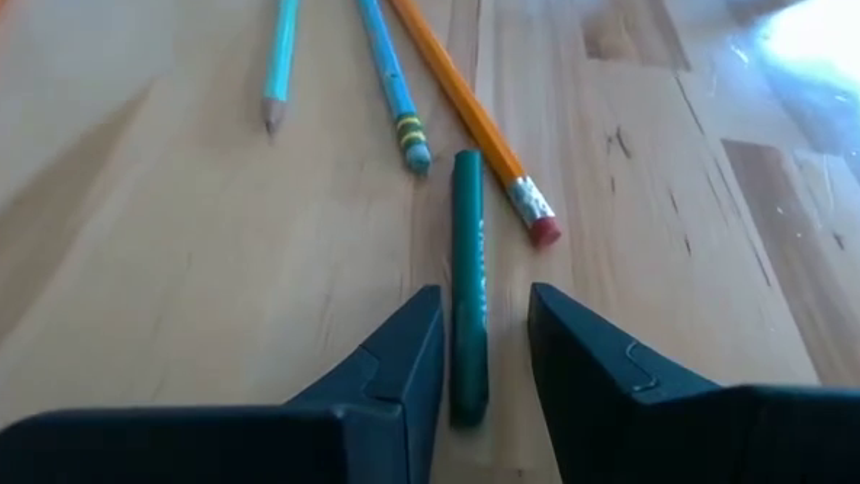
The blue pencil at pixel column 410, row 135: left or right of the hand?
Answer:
Left, that's it.
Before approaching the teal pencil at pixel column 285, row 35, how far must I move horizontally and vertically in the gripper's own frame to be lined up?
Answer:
The gripper should go 54 mm left and 59 mm up.
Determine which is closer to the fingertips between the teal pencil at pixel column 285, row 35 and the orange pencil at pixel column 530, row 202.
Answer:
The nearer one: the orange pencil.
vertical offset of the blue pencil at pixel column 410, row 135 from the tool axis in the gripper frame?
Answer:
Should be 36 mm up.
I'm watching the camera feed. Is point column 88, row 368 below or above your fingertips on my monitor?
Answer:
Point column 88, row 368 appears below the fingertips in the shot.
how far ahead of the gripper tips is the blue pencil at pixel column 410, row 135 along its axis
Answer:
I'd say 17 mm.
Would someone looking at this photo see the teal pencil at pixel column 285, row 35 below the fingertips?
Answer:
No.
